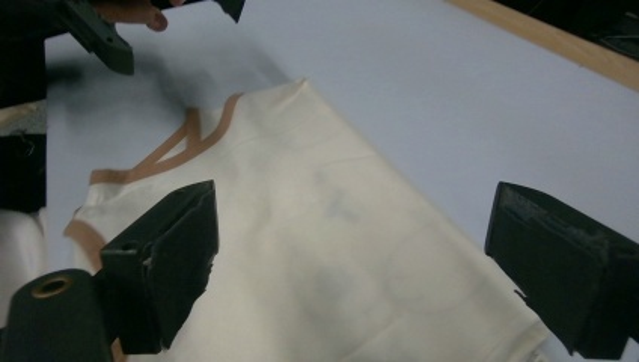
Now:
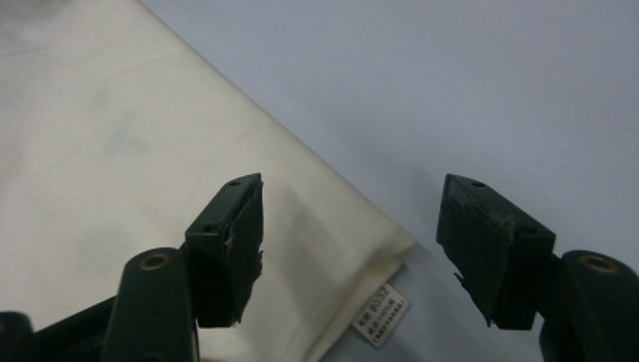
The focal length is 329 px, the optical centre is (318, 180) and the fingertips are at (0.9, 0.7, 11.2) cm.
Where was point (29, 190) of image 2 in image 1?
[279, 232]
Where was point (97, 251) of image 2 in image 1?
[330, 281]
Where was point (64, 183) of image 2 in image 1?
[301, 231]
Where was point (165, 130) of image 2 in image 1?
[367, 208]
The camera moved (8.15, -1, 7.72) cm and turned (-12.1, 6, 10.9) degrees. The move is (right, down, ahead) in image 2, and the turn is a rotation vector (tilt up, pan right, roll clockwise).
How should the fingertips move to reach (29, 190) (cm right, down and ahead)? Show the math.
Match in image 1: (279, 232)
Lens distortion: small
With the camera's turn undone = (279, 232) rotated by (12.1, -6, -10.9) degrees = (248, 172)
Parallax in x = 248 - 29 = 219 px
Pixels from centre = 248 - 318 = -70 px
Depth = (focal length * move right - pixels from centre * move ahead) / parallax = (329 * 8.15 - (-70) * 7.72) / 219 = (2681.35 - (-540.4)) / 219 = 3221.75 / 219 = 14.7 cm
Right of the camera ~ -13.1 cm
Down from the camera ~ 0.5 cm
From the fingertips = (right, down, depth) - fingertips = (-13.1, 0.5, 14.7) - (0.9, 0.7, 11.2) = (-14.0, -0.2, 3.5) cm
Between the fingers? no
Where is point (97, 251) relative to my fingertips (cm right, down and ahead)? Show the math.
Match in image 1: (330, 281)
Lens distortion: small
With the camera's turn undone = (330, 281) rotated by (12.1, -6, -10.9) degrees = (307, 208)
Parallax in x = 307 - 97 = 210 px
Pixels from centre = 307 - 318 = -11 px
Depth = (focal length * move right - pixels from centre * move ahead) / parallax = (329 * 8.15 - (-11) * 7.72) / 210 = (2681.35 - (-84.92)) / 210 = 2766.27 / 210 = 13.2 cm
Right of the camera = (x - centre x) * depth / focal length = (97 - 318) * 13.2 / 329 = -8.9 cm
Down from the camera = (y - centre y) * depth / focal length = (251 - 180) * 13.2 / 329 = 2.8 cm
From the fingertips = (right, down, depth) - fingertips = (-8.9, 2.8, 13.2) - (0.9, 0.7, 11.2) = (-9.8, 2.1, 2.0) cm
Between the fingers? no
